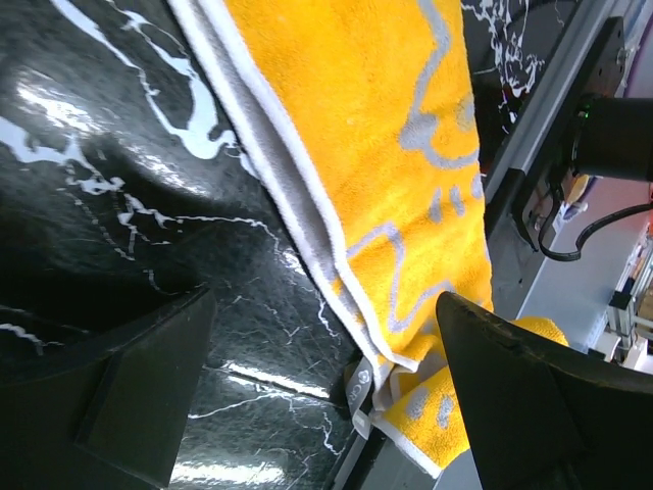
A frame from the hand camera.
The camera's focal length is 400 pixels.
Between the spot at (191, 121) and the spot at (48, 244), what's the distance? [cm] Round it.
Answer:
6cm.
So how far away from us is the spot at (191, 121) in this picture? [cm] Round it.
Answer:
13cm.
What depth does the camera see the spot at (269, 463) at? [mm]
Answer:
205mm.
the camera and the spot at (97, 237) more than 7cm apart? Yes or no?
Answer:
Yes.
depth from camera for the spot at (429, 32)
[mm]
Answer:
171mm.
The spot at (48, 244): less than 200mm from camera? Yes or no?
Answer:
Yes.
